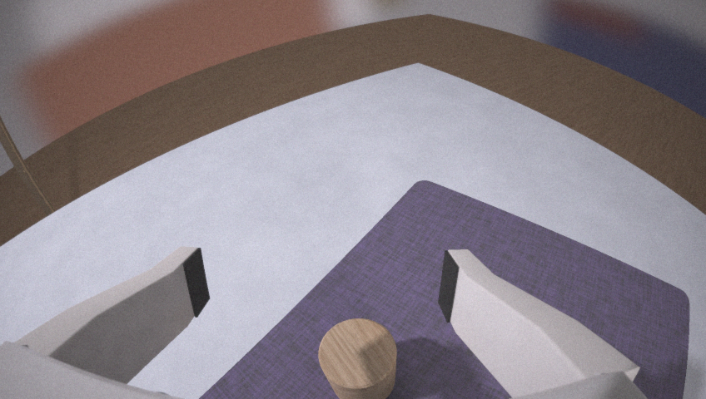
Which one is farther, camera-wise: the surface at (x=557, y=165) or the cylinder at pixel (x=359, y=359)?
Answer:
the surface at (x=557, y=165)
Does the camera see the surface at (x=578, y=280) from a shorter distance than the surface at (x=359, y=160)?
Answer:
yes
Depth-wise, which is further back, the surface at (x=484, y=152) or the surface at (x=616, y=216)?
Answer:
the surface at (x=484, y=152)
